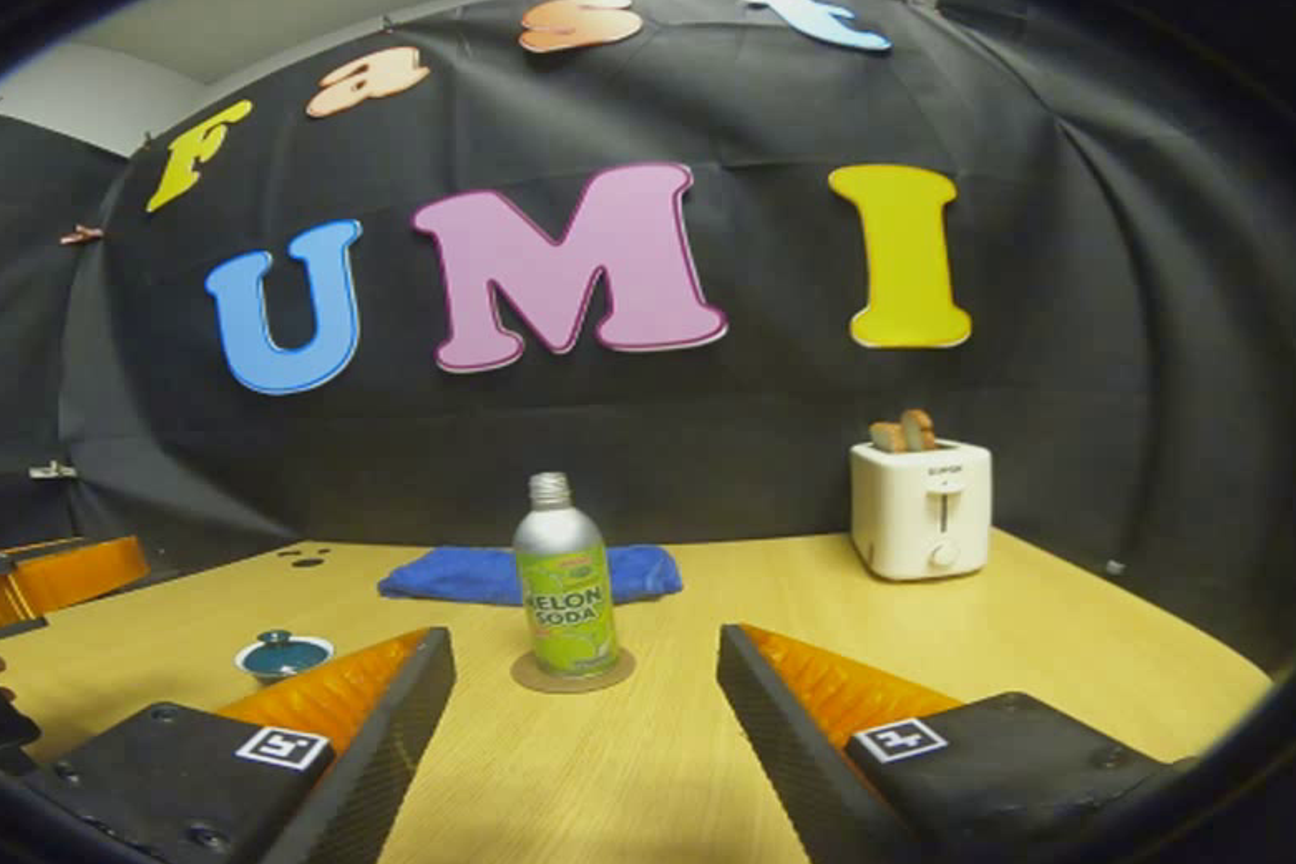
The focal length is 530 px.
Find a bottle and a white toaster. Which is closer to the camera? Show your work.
Bottle: pixel (565, 577), depth ≈ 35.4 cm
White toaster: pixel (918, 491), depth ≈ 42.6 cm
Depths: 35.4 < 42.6
Answer: bottle
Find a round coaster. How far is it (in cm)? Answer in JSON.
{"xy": [528, 674], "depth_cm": 39.0}
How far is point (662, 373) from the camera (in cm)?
61.6
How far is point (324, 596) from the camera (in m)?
0.58
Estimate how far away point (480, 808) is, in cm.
22.1
